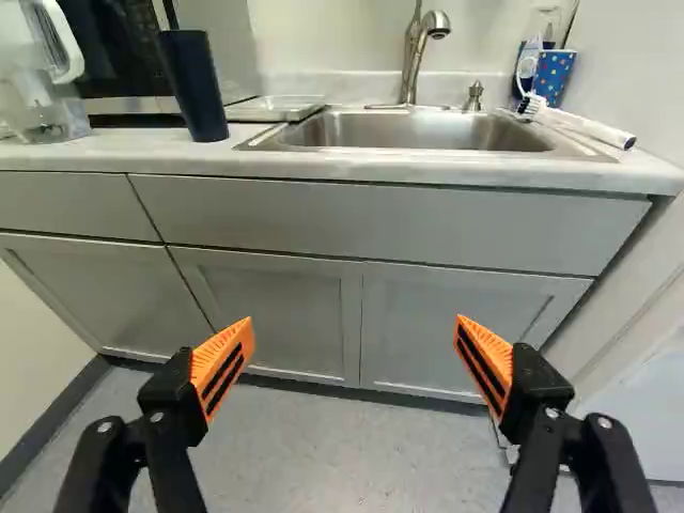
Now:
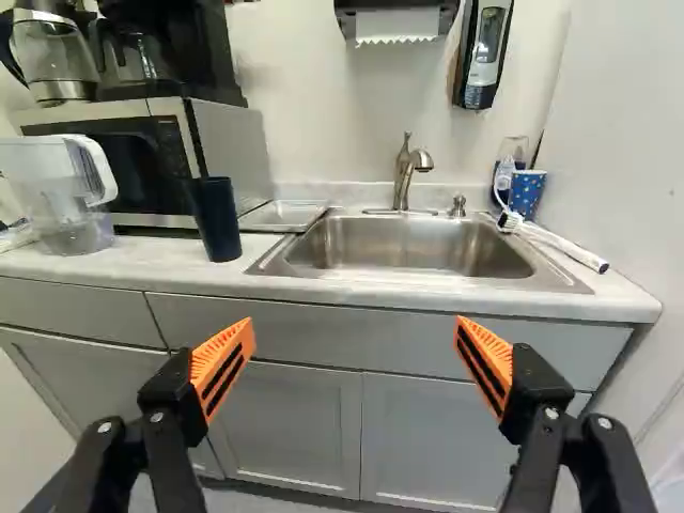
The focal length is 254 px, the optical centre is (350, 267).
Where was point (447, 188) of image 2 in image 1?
[462, 78]
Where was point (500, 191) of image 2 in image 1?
[523, 79]
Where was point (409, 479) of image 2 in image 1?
[406, 363]
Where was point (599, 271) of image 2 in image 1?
[623, 148]
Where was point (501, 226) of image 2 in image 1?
[521, 112]
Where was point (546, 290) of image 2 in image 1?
[566, 159]
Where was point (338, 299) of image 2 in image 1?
[338, 174]
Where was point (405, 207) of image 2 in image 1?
[413, 101]
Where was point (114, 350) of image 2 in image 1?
[110, 245]
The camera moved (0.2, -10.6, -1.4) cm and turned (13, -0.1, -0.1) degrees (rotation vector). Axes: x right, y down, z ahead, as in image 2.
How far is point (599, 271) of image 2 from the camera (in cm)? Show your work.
In image 1: (623, 148)
Lens distortion: too large to triangulate
Depth by eye ≈ 43.9 cm
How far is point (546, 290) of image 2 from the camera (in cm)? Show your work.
In image 1: (566, 159)
Lens distortion: small
Corrected for the turn = (566, 159) rotated by (-13, 0.1, 0.1) degrees = (553, 222)
Parallax in y = 222 - 290 = -68 px
Pixels from centre = 222 - 267 = -45 px
Depth = (focal length * move down - pixels from centre * move ahead) / parallax = (254 * (-10.6) - (-45) * (-1.4)) / (-68) = (-2692.4 - 63) / (-68) = -2755.4 / (-68) = 40.5 cm
